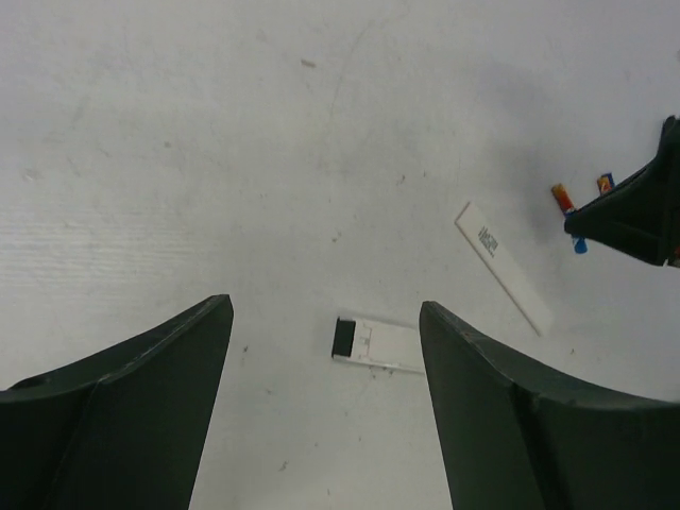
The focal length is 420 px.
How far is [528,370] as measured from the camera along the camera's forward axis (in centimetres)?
8.4

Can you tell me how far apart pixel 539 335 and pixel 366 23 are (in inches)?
12.61

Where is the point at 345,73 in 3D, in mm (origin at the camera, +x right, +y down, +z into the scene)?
(6, -143, 320)

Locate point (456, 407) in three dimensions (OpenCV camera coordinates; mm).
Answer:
(29, 36, 101)

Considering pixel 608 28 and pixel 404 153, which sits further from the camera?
pixel 608 28

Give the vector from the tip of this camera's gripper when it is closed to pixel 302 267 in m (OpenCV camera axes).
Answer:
(-0.019, -0.012, 0.137)

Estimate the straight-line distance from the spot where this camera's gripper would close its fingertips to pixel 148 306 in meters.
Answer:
0.14

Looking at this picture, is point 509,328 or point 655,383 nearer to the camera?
point 509,328

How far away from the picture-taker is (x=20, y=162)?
21.3 cm

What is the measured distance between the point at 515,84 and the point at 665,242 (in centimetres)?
21.8

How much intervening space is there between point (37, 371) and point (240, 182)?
15.2 cm

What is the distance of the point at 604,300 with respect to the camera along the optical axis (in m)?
0.46

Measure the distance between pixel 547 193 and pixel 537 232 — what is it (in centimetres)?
4.7

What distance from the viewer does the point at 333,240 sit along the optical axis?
300mm

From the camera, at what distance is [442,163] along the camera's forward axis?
1.183 ft

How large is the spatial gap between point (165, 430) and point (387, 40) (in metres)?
0.34

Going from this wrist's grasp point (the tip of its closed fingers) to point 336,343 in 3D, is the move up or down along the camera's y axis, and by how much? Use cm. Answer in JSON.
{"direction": "down", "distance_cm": 4.1}

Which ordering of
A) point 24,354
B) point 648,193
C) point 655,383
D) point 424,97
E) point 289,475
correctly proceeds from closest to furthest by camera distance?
point 24,354 → point 289,475 → point 648,193 → point 424,97 → point 655,383

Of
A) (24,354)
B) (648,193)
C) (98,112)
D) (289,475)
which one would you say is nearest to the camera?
(24,354)

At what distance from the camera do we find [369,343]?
30.6 centimetres

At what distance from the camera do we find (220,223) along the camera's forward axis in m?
0.26

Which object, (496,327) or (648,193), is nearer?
(648,193)

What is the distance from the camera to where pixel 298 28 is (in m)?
0.30

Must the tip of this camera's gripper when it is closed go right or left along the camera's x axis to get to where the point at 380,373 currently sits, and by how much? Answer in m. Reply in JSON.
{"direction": "right", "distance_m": 0.037}

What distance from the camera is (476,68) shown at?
396 mm

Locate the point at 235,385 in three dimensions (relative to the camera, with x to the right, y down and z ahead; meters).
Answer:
(-0.063, 0.077, 0.256)

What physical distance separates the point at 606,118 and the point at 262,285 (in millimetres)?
481
